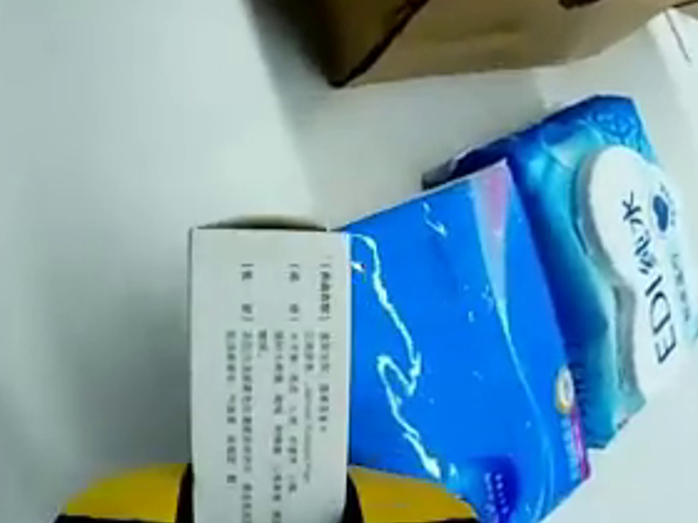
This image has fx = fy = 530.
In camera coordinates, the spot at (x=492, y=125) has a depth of 25.8 centimeters.
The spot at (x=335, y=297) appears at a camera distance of 9.6 centimeters.
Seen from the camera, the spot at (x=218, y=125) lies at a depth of 20.2 centimeters.
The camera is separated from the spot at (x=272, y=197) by 20.9 centimeters.
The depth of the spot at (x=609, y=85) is 30.7 centimeters.
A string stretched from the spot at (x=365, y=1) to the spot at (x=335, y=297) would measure 13.6 centimeters.
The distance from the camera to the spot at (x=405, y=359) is 15.9 centimeters.
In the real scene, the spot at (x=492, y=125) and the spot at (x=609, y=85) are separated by 12.2 centimeters, point to point.
